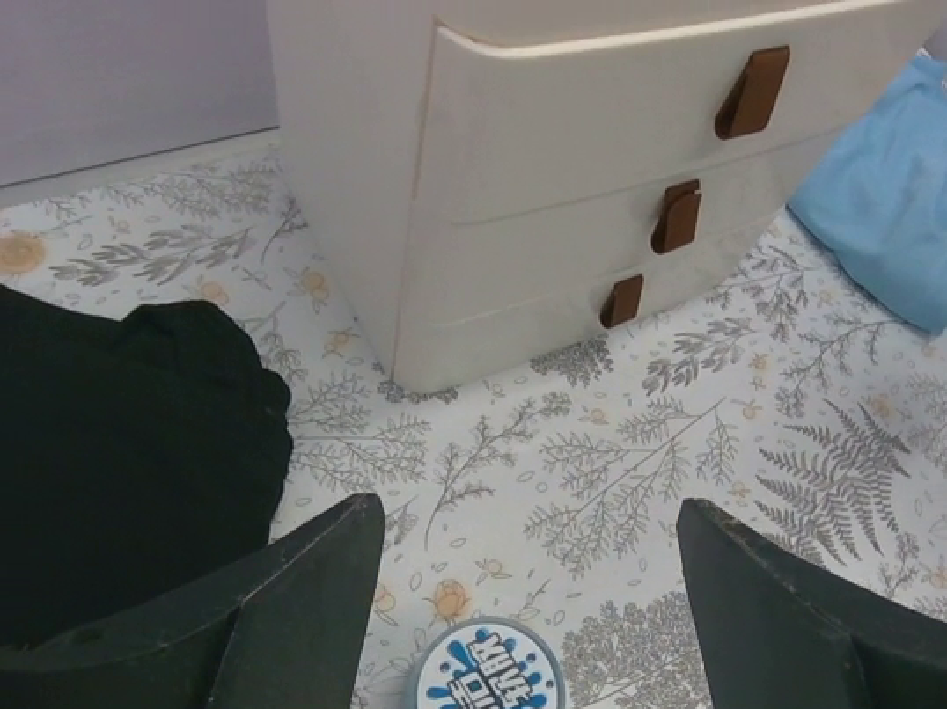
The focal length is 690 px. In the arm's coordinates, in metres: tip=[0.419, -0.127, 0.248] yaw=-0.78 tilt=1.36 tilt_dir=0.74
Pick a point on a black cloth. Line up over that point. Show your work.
Black cloth: at (139, 440)
Where the gripper would land: (439, 642)
Gap right in the image: about -0.147 m
Gap up in the image: about 0.094 m
Image right, in the arm's axes = (cos(yaw), sin(yaw)) = (cos(-0.78), sin(-0.78)) = (0.711, -0.703)
Image up, in the arm's axes = (-sin(yaw), cos(yaw)) = (0.703, 0.711)
Move = gap right * image right + gap up * image up = -0.147 * (0.711, -0.703) + 0.094 * (0.703, 0.711) = (-0.038, 0.170) m
Goal = tip + move = (0.419, -0.127) + (-0.038, 0.170) = (0.381, 0.043) m
Length of the move = sqrt((-0.038)^2 + 0.170^2) = 0.174 m
Lined up before the move (within 0.02 m)? 0.174 >= 0.02, so no
